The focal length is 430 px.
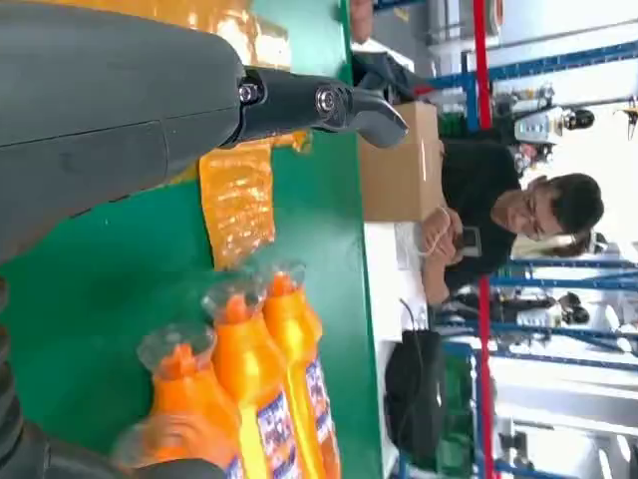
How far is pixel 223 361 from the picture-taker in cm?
38.8

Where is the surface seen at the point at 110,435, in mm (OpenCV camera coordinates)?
(-159, 149, 314)

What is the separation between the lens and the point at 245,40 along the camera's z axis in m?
0.497

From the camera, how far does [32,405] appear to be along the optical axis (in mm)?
262

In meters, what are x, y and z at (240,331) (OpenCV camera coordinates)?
(-0.073, 0.085, 0.392)

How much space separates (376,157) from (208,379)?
568mm

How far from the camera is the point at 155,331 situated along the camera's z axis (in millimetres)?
353

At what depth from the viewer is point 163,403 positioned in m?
0.329

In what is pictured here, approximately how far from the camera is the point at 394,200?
2.649ft

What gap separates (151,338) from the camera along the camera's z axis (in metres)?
0.344

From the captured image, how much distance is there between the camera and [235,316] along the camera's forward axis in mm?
392

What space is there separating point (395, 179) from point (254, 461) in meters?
0.556

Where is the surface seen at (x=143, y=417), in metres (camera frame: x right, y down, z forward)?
(-0.145, 0.147, 0.342)

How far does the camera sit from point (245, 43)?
1.629 feet
